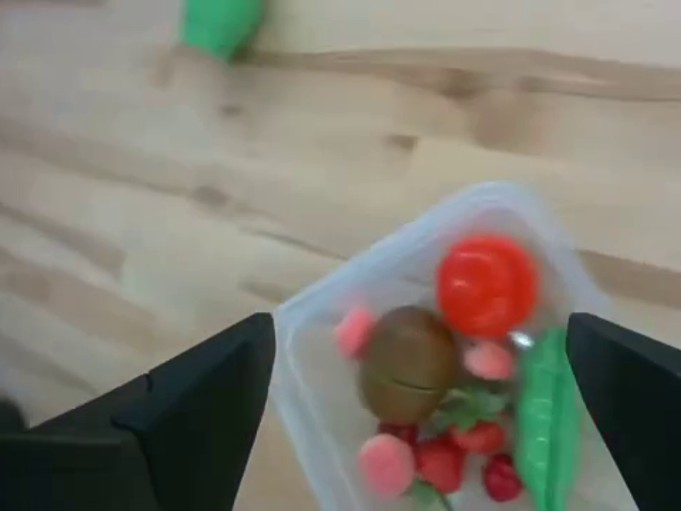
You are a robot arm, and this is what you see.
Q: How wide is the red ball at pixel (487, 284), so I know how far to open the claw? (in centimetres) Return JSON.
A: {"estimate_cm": 5.0}
